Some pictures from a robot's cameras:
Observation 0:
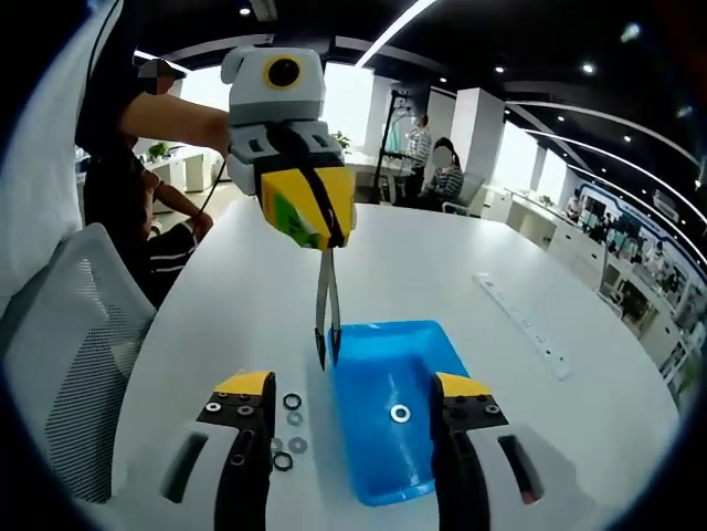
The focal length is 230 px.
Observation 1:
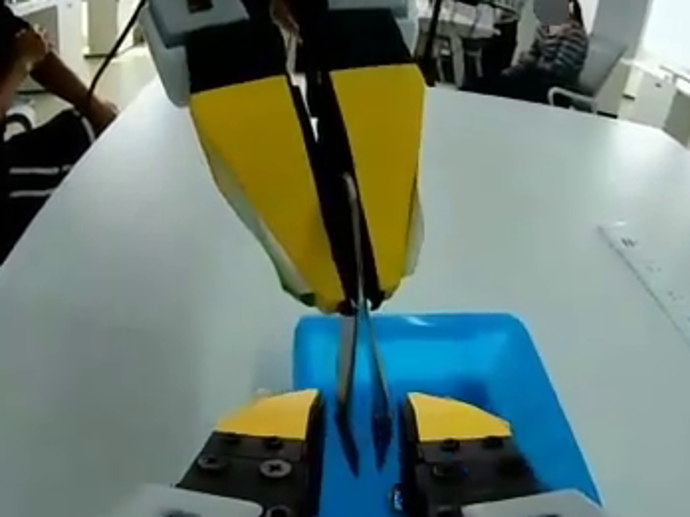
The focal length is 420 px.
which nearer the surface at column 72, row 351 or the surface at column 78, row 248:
the surface at column 72, row 351
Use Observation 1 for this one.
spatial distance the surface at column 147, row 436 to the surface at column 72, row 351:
0.079 metres
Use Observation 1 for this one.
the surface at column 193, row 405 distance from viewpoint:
0.210 metres
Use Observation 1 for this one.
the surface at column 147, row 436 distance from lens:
0.190 metres
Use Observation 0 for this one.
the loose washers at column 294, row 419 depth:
0.178 metres
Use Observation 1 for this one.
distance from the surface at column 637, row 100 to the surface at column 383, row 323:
3.415 metres
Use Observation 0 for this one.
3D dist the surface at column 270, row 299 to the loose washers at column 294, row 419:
0.180 metres
